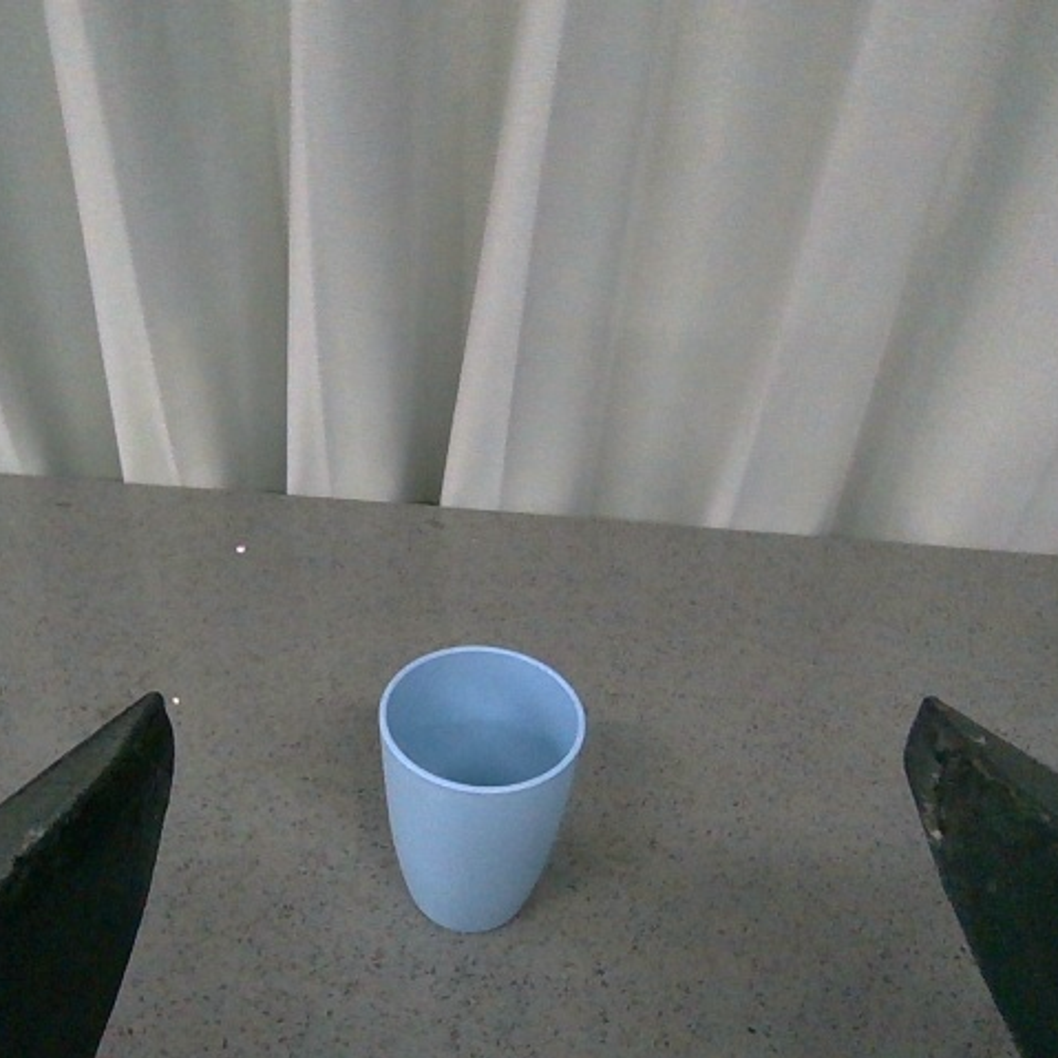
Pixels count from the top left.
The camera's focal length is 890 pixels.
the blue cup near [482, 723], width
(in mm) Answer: 67
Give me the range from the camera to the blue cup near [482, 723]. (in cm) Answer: 38.4
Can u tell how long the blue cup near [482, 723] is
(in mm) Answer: 117
